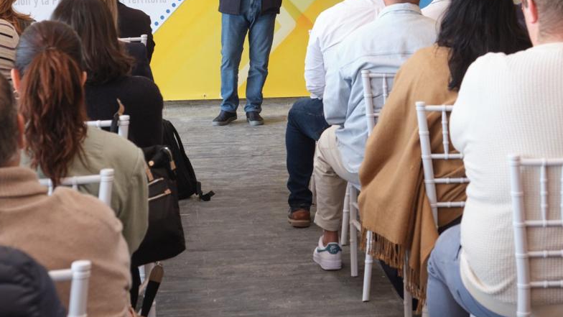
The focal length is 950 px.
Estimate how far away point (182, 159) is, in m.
4.293
